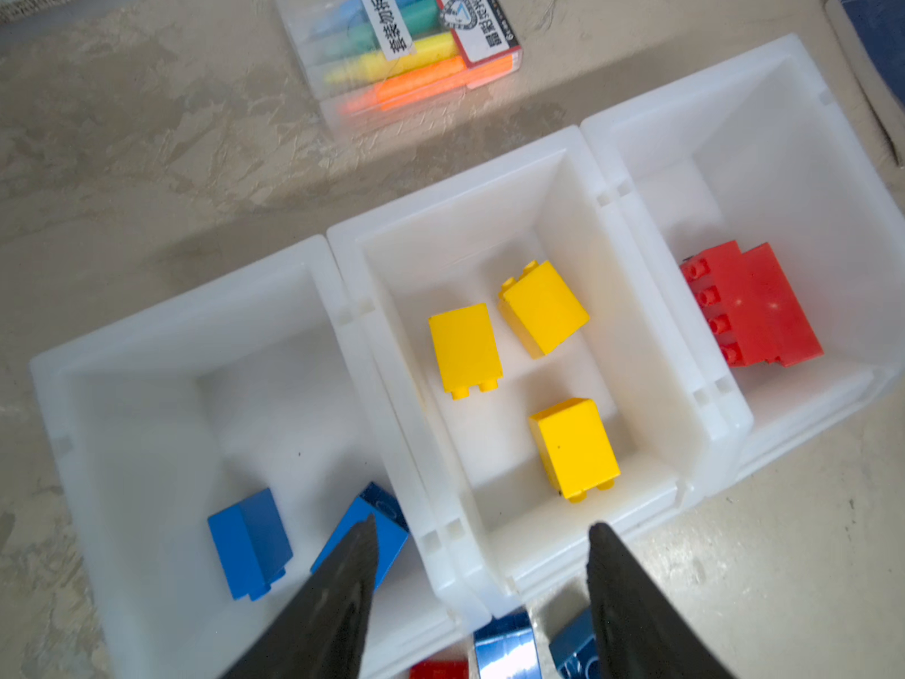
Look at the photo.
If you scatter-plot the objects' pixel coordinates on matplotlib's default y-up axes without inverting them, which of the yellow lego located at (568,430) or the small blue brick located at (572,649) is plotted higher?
the small blue brick
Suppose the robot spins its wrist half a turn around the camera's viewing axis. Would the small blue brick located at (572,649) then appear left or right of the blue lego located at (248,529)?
left
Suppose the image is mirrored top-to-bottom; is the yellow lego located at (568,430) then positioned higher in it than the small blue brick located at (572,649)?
no
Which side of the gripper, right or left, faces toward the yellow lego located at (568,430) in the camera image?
right
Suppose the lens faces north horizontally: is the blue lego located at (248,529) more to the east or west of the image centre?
west
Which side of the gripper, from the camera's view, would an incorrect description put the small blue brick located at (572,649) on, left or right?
left
